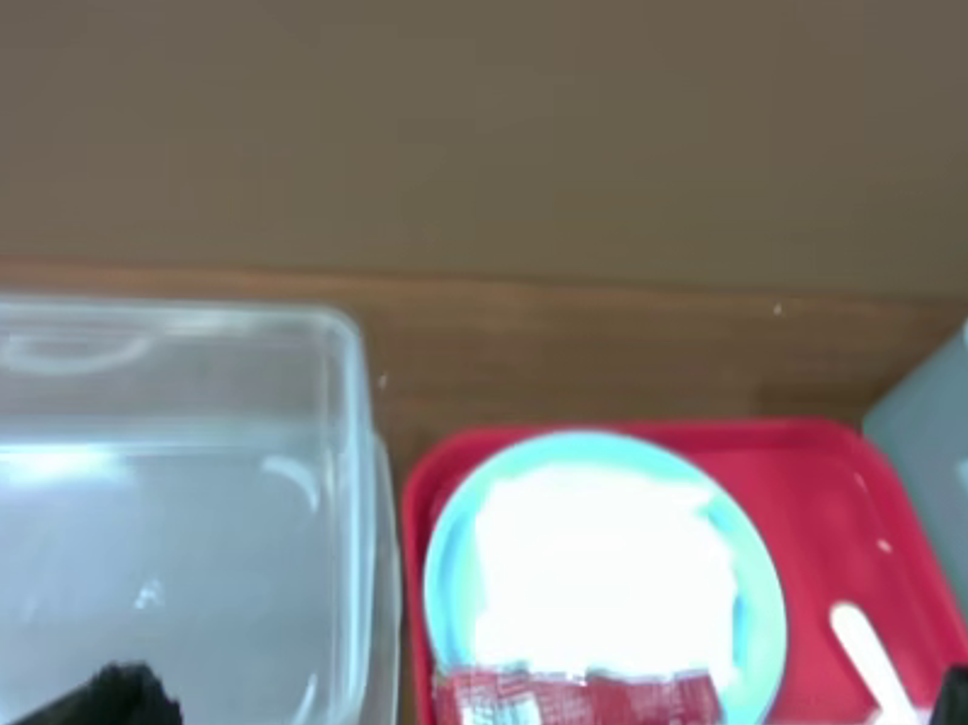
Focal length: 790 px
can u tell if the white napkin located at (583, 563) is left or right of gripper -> Right
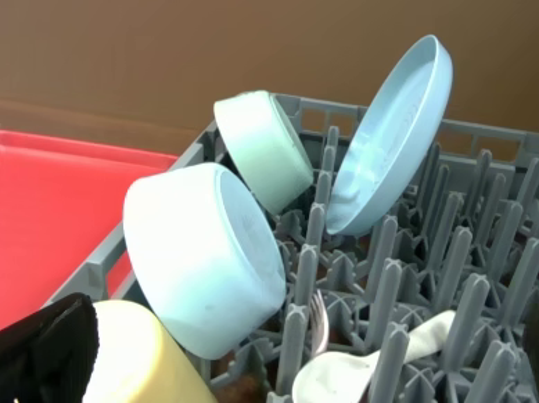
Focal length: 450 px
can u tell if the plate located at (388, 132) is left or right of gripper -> Right
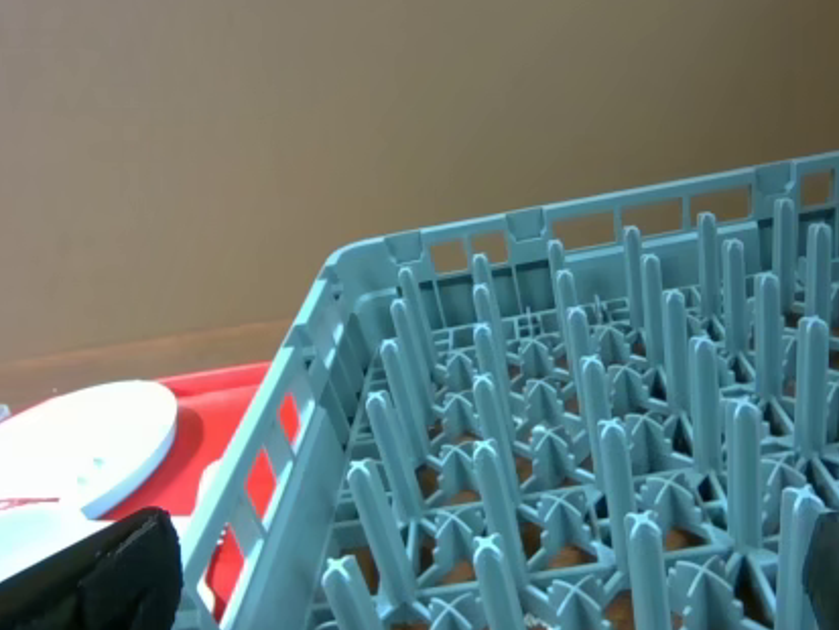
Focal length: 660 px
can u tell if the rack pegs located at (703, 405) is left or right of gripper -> Right
